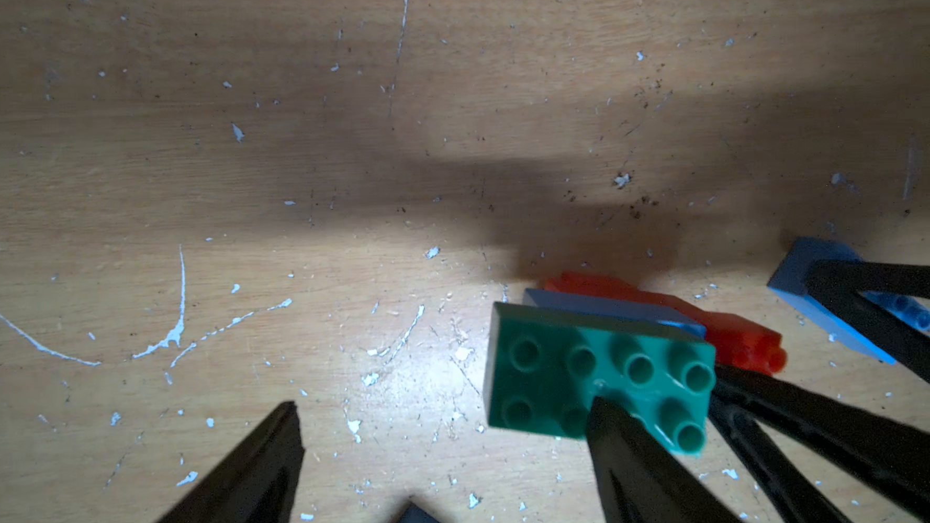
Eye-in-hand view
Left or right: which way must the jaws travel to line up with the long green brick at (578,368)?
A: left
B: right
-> B
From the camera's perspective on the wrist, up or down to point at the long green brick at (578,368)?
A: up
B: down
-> A
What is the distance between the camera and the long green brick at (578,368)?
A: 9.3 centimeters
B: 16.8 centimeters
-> A
